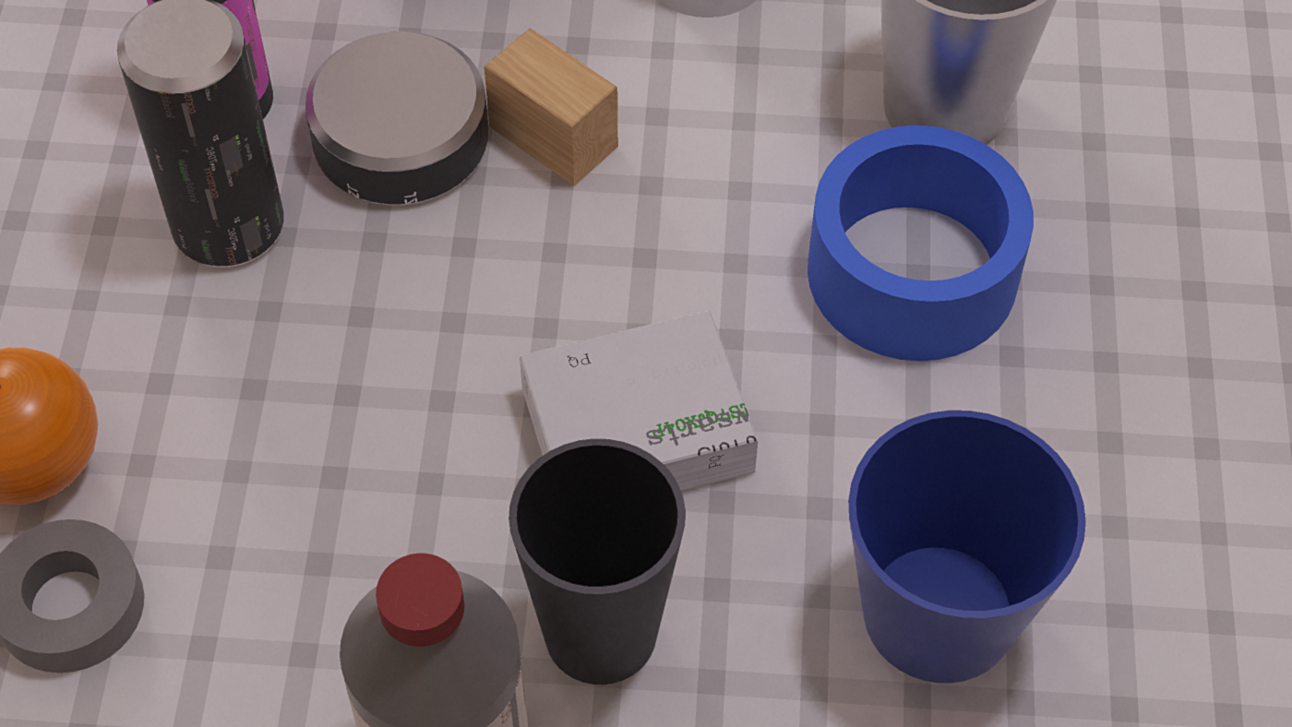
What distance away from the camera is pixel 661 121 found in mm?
1056

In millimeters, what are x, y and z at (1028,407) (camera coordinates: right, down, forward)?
(171, 20, 968)

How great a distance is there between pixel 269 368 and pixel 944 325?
0.304m

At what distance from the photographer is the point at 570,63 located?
1015 mm

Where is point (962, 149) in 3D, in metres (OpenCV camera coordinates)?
(0.144, -0.097, 0.986)

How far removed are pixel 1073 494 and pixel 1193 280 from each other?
0.679 feet

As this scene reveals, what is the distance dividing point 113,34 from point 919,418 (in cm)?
47.6

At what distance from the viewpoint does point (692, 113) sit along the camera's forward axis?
1.058 meters

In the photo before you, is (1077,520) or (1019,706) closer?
(1077,520)

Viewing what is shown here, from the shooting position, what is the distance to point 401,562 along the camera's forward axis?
0.758 m

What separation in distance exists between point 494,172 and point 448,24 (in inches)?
3.86

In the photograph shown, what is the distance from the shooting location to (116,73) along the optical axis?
1071mm

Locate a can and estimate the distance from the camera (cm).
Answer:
[202, 129], 91.9 cm

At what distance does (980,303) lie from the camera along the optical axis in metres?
0.952

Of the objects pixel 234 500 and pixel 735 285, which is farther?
pixel 735 285

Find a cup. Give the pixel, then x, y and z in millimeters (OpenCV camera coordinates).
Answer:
[960,540], at (134, 75, 919)

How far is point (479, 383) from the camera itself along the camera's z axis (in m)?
0.974

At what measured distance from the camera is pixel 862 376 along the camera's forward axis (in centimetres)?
97.7

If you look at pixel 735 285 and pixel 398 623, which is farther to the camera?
pixel 735 285
